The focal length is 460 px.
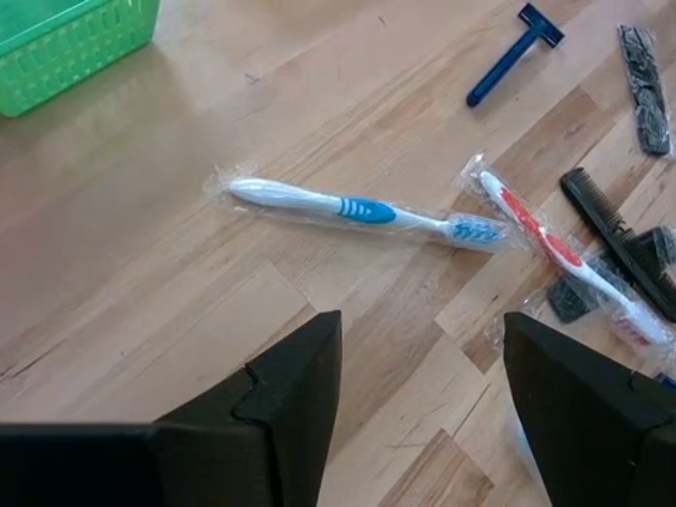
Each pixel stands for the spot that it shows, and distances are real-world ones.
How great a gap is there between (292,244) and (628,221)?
0.25 m

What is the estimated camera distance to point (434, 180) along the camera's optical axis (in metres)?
0.29

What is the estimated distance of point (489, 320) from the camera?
27.0 cm

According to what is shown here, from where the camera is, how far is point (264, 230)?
25.8 centimetres

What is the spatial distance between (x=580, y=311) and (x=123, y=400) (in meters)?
0.27

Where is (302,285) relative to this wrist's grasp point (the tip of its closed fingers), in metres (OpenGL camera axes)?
(-0.039, 0.003, -0.145)

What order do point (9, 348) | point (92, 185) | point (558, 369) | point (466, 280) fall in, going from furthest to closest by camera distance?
point (466, 280) > point (92, 185) > point (9, 348) > point (558, 369)

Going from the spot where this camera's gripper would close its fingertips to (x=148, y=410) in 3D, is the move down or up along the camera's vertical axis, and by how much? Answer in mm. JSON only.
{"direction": "down", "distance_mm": 53}

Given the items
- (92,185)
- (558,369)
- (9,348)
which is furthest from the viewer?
(92,185)

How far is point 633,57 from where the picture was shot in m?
0.37

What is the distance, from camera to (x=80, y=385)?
218mm

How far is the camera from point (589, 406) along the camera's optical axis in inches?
2.56

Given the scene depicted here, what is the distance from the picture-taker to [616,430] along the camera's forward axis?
59 mm

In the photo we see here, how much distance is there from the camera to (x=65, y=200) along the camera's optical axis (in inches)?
9.49

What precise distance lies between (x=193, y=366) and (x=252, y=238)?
0.07m

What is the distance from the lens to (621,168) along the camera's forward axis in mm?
331

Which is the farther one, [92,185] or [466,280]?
[466,280]

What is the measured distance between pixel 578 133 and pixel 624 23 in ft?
0.47

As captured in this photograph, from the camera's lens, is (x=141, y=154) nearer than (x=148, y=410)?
No

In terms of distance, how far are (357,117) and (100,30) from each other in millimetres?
143

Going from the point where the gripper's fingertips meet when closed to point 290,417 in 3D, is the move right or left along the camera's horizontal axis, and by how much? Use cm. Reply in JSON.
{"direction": "left", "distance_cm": 2.7}

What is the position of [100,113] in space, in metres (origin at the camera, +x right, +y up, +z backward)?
(-0.127, 0.076, -0.258)

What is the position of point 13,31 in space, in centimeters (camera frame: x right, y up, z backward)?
(-17.2, 11.8, -25.9)

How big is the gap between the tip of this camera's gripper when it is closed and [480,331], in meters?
0.17

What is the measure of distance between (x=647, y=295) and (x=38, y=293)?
1.179ft

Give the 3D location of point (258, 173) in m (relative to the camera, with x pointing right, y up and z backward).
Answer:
(-0.045, 0.045, -0.267)

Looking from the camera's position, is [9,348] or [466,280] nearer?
[9,348]
